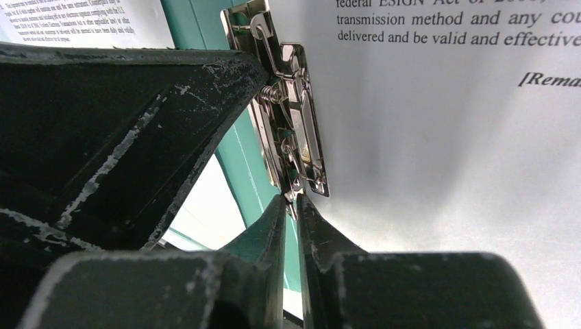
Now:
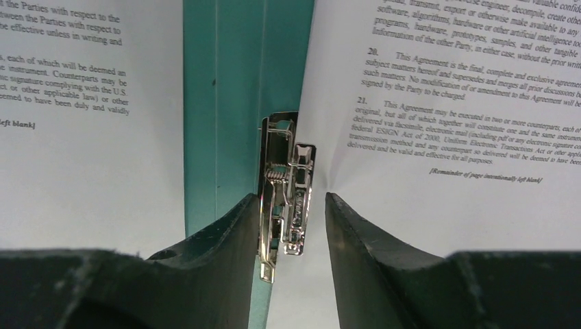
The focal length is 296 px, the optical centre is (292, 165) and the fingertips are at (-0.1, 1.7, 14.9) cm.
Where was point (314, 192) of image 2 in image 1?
[319, 112]
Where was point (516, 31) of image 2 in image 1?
out of view
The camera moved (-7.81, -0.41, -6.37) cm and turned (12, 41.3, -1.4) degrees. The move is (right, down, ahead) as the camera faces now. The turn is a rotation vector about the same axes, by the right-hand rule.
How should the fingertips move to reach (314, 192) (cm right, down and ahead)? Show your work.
In image 1: (319, 112)
Lens distortion: small
Without the rotation = (319, 112) rotated by (-12, -41.3, 1.4) degrees = (78, 170)
Disparity in x = 78 - 314 = -236 px
Pixels from centre = 78 - 292 = -214 px
Depth = (focal length · move right - pixels from centre · move ahead) / disparity = (296 · (-7.81) - (-214) · (-6.37)) / (-236) = (-2311.76 - 1363.18) / (-236) = -3674.94 / (-236) = 15.6 cm
Right of the camera = (x - centre x) · depth / focal length = (314 - 292) · 15.6 / 296 = 1.2 cm
Down from the camera = (y - centre y) · depth / focal length = (192 - 165) · 15.6 / 296 = 1.4 cm
Offset = (right, down, depth) - fingertips = (1.2, 1.4, 15.6) - (-0.1, 1.7, 14.9) = (1.3, -0.3, 0.7) cm
Would the fingertips close on that exact spot? maybe
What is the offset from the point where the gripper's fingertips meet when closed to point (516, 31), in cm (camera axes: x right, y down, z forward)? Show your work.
In image 1: out of view, so can't triangulate
Depth ≈ 13.0 cm
Right of the camera ≈ 10.0 cm
Down from the camera ≈ -6.0 cm
Offset = (right, down, depth) - fingertips = (10.0, -6.0, 13.0) - (-0.1, 1.7, 14.9) = (10.1, -7.7, -1.9) cm
Would the fingertips close on that exact spot? no
